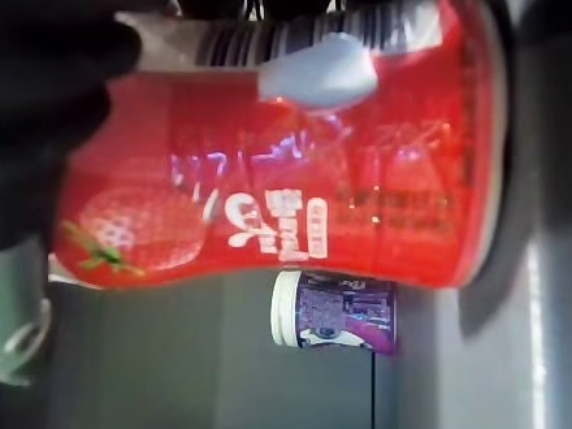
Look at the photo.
The spot at (x=471, y=319) is how far from the camera in m? 0.097 metres
From the spot at (x=242, y=1), how far is the spot at (x=168, y=11) in m? 0.018 metres
farther from camera: the spot at (x=168, y=11) or the spot at (x=458, y=385)? the spot at (x=458, y=385)
What depth would a depth sensor at the camera report for the gum at (x=324, y=191) in m? 0.096 metres
Compute the depth of the spot at (x=242, y=1) in camera coordinates. Measure in m. 0.092 metres
At what distance from the camera does the spot at (x=128, y=181) appear in m? 0.081 metres
How far is the spot at (x=85, y=130) from me, looking through this camera in m? 0.067 metres
Find the depth of the spot at (x=506, y=14). Measure in m. 0.074 metres
